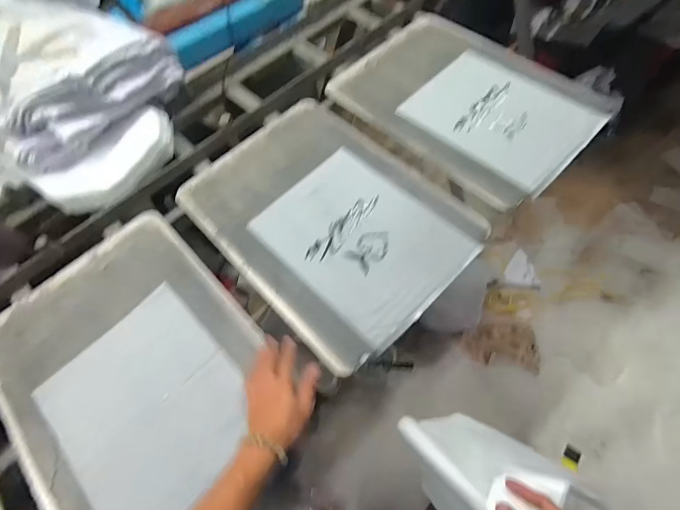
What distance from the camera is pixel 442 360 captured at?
134.8 cm

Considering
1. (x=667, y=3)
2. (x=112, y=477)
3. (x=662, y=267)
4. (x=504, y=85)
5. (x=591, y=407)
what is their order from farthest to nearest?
1. (x=667, y=3)
2. (x=662, y=267)
3. (x=591, y=407)
4. (x=504, y=85)
5. (x=112, y=477)

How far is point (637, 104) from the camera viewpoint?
1736 mm

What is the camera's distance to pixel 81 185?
0.85 meters

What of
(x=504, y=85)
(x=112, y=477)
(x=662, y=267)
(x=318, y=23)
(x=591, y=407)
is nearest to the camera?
(x=112, y=477)

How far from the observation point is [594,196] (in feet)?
5.07

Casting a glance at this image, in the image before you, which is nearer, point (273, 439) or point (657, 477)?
point (273, 439)

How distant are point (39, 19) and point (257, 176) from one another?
20.13 inches

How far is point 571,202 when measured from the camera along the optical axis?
61.48 inches

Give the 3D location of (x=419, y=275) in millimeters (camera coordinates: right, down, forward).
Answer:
(146, 38, 685)

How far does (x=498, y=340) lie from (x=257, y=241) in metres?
1.01

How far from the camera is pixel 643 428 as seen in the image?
117.8 cm

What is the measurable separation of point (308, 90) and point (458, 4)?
1.44m

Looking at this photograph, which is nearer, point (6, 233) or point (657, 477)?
point (6, 233)

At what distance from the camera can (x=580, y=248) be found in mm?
1492

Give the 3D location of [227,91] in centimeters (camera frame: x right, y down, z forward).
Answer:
(-29.0, -42.0, 95.9)

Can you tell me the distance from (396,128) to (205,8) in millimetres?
599

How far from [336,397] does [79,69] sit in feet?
3.65

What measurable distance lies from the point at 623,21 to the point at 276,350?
2057 mm

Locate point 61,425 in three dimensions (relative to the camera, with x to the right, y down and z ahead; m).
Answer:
(-0.471, 0.287, 0.629)

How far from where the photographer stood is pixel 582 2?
5.876ft

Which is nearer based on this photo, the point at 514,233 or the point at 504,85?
the point at 504,85

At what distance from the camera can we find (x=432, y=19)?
40.39 inches
